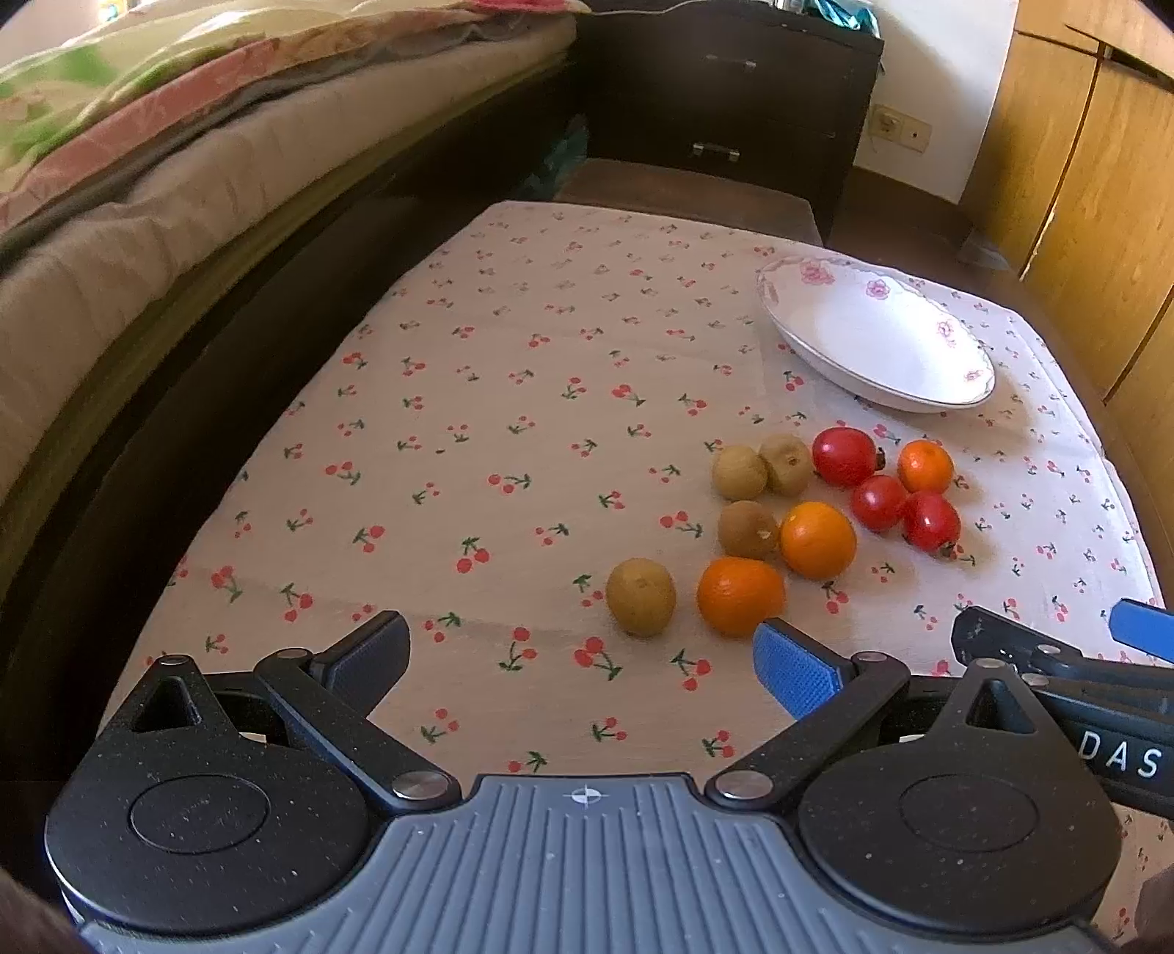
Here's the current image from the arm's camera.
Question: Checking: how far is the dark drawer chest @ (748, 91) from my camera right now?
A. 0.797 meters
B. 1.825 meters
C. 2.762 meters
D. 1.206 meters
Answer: A.

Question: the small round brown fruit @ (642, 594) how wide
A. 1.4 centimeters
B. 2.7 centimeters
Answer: B.

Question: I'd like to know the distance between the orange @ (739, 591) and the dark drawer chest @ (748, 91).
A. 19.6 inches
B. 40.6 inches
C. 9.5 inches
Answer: B.

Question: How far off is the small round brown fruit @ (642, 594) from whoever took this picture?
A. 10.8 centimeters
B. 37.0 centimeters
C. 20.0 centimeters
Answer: C.

